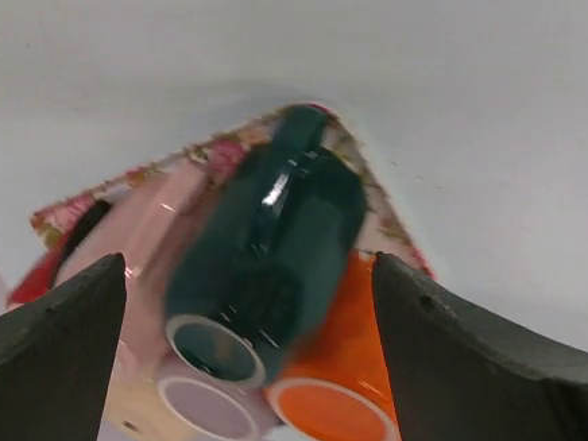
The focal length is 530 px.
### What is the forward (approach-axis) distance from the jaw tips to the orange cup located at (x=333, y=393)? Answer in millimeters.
approx. 11 mm

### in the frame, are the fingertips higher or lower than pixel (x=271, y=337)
higher

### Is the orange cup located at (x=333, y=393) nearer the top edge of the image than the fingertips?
no

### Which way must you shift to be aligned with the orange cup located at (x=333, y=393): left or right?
right

